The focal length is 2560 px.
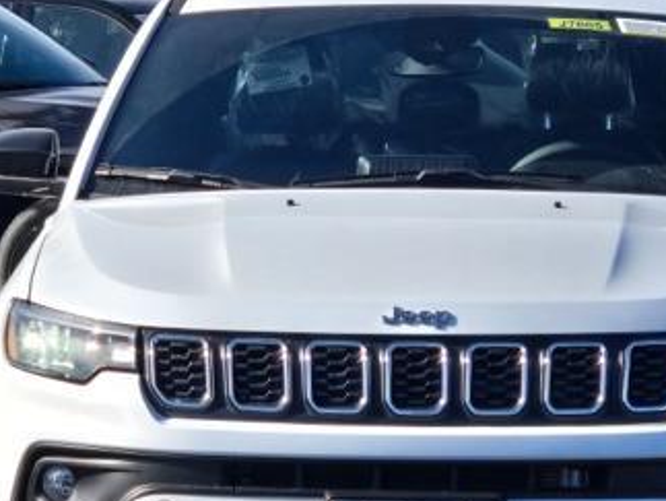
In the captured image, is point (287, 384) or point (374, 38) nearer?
point (287, 384)

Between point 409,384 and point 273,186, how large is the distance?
1236 mm

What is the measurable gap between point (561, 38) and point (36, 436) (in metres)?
2.05

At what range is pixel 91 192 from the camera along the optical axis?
6144 mm

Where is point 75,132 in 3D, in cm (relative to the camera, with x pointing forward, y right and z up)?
(1295, -129, 59)

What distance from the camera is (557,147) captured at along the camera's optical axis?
614 centimetres

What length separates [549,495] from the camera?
4.78 metres

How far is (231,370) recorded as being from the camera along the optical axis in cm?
491

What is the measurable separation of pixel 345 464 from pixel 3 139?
219 centimetres

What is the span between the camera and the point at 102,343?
5.03m

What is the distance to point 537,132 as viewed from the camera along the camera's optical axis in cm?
619

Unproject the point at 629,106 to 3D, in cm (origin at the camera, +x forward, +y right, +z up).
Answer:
(628, 73, 35)

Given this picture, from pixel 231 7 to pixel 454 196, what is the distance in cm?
116

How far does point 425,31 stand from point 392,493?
199cm

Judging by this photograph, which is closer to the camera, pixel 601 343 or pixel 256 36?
pixel 601 343

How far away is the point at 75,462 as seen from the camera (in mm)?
4970

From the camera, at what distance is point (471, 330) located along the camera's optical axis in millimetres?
4863

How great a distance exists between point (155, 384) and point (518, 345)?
705 millimetres

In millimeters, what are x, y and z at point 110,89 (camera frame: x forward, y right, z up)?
(6380, -551, 397)

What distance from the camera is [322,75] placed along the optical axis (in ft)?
20.9
